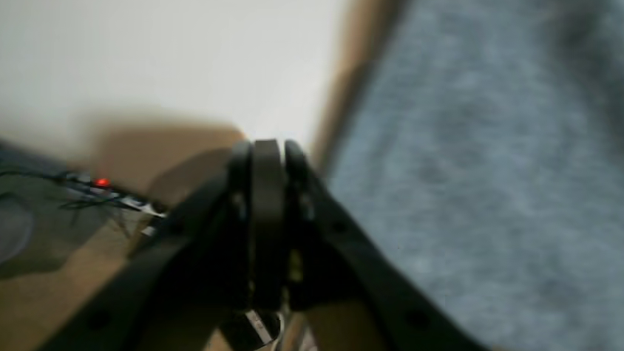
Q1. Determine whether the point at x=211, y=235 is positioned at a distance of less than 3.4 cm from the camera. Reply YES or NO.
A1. NO

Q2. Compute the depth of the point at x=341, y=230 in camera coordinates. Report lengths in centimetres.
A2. Roughly 8.7 cm

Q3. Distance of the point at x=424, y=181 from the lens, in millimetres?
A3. Roughly 131 mm

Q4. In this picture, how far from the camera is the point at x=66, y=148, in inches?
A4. Roughly 4.3 in

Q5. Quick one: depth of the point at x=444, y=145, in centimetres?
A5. Roughly 13.1 cm

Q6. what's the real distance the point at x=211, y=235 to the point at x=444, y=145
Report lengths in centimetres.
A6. Roughly 8.1 cm

